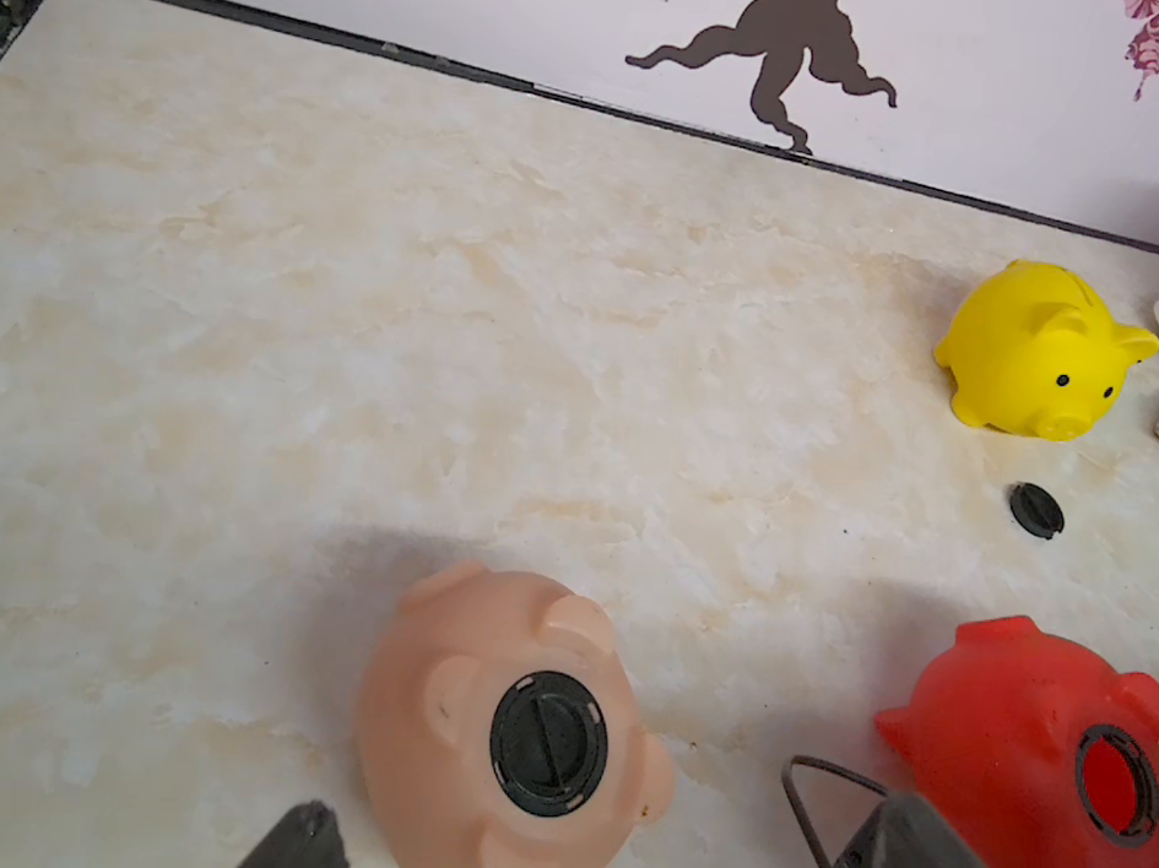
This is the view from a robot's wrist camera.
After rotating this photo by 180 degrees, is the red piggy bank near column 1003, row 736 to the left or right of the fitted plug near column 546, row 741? left
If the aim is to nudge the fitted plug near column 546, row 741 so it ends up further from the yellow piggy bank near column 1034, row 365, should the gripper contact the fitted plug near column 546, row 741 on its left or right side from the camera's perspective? right
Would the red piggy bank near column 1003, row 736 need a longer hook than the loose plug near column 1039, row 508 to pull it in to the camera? no
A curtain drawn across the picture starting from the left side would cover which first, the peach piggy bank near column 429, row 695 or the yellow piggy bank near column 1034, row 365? the peach piggy bank
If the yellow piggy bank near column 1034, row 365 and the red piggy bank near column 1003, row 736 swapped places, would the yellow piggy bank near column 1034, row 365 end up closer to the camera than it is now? yes
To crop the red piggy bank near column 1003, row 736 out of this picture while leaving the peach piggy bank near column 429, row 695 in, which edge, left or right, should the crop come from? right
